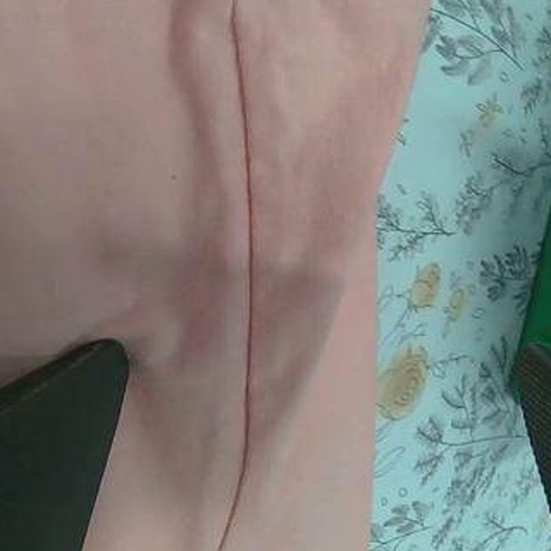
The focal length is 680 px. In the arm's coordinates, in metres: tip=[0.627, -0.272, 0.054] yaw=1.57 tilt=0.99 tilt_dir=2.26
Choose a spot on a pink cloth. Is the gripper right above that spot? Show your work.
Pink cloth: at (90, 109)
Going straight down, the gripper lands at: (220, 317)
Error right in the picture ≈ -0.027 m
Error up in the picture ≈ 0.052 m
Picture right, in the arm's axes = (cos(yaw), sin(yaw)) = (cos(1.57), sin(1.57)) = (0.001, 1.000)
Picture up, in the arm's axes = (-sin(yaw), cos(yaw)) = (-1.000, 0.001)
Move = error right × picture right + error up × picture up = -0.027 × (0.001, 1.000) + 0.052 × (-1.000, 0.001) = (-0.052, -0.027) m
Goal = tip + move = (0.627, -0.272) + (-0.052, -0.027) = (0.575, -0.299) m
Length of the move = √((-0.052)² + (-0.027)²) = 0.059 m
Lined up (within 0.02 m)? 0.059 ≥ 0.02, so no
